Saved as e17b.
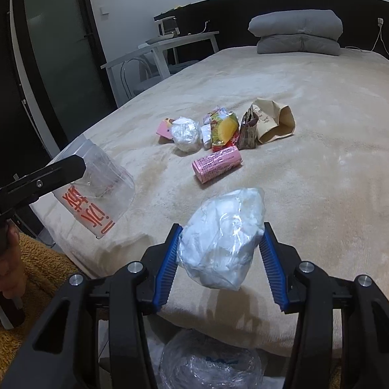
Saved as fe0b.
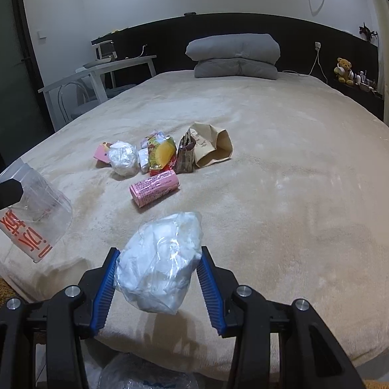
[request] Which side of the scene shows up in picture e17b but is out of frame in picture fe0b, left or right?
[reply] left
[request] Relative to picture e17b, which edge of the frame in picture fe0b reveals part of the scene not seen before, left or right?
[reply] right
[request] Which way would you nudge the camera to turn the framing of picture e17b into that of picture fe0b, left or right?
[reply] right
